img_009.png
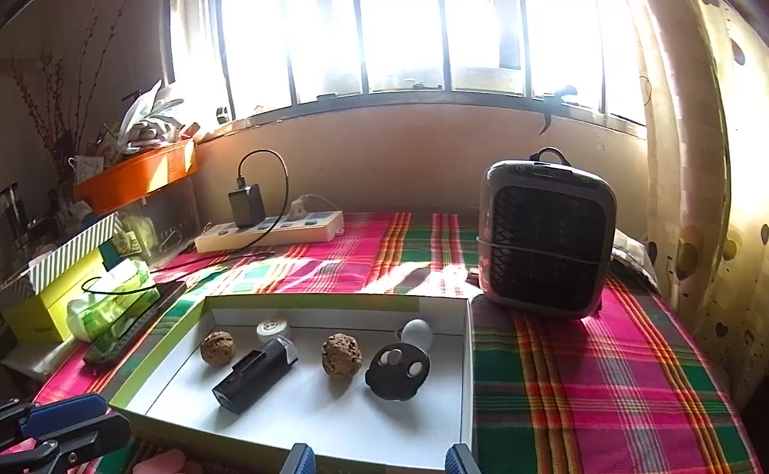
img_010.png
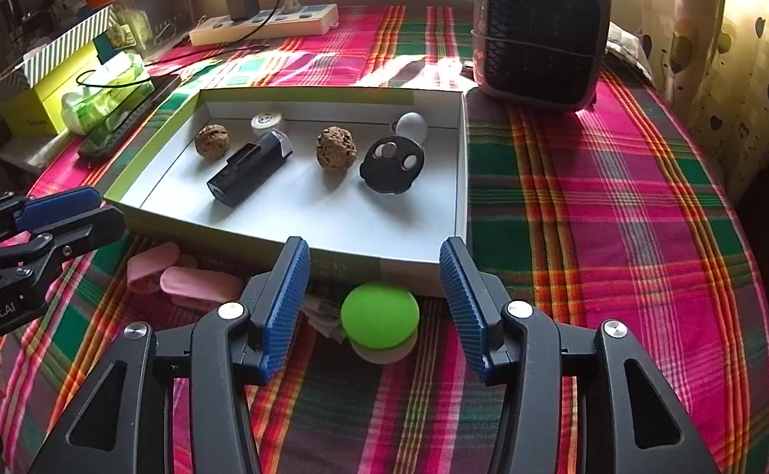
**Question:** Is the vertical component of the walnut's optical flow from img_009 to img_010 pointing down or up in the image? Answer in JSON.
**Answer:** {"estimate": "up"}

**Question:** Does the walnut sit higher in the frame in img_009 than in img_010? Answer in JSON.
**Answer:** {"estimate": "no"}

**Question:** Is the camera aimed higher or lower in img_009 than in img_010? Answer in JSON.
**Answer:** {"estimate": "higher"}

